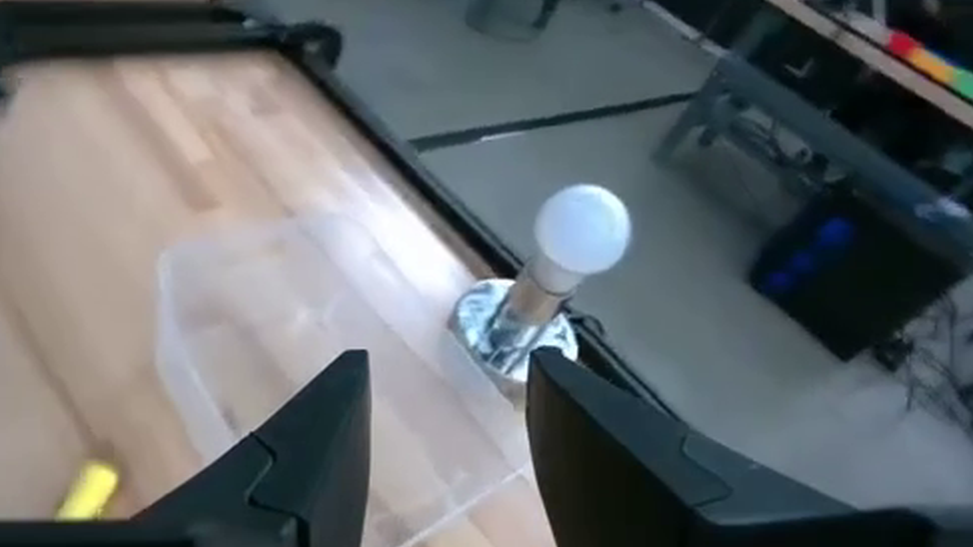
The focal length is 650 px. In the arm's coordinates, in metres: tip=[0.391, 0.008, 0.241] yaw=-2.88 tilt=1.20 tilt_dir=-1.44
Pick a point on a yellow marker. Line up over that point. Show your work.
Yellow marker: pixel (92, 490)
Going straight down, the gripper lands: below the picture
Offset right in the picture ≈ -0.090 m
Offset up in the picture ≈ 0.087 m
Picture right, in the arm's axes = (cos(yaw), sin(yaw)) = (cos(-2.88), sin(-2.88)) = (-0.966, -0.259)
Picture up, in the arm's axes = (-sin(yaw), cos(yaw)) = (0.259, -0.966)
Move = offset right × picture right + offset up × picture up = -0.090 × (-0.966, -0.259) + 0.087 × (0.259, -0.966) = (0.109, -0.061) m
New position = tip + move = (0.391, 0.008) + (0.109, -0.061) = (0.500, -0.053) m
Length of the move = √(0.109² + (-0.061)²) = 0.125 m
Lined up before moving (within 0.02 m)? 0.125 ≥ 0.02, so no
